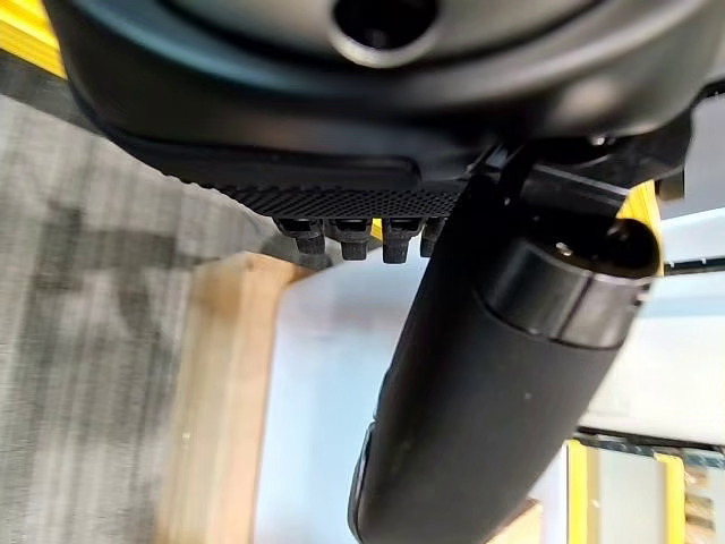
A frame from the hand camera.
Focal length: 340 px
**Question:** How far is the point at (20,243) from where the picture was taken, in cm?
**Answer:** roughly 42.2 centimeters

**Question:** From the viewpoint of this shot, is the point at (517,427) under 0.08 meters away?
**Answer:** yep

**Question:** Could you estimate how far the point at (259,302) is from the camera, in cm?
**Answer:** roughly 47.3 centimeters

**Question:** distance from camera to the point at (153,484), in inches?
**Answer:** roughly 20.2 inches

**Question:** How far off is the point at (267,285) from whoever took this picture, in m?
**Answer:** roughly 0.478 meters

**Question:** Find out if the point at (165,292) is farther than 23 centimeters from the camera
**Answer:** yep

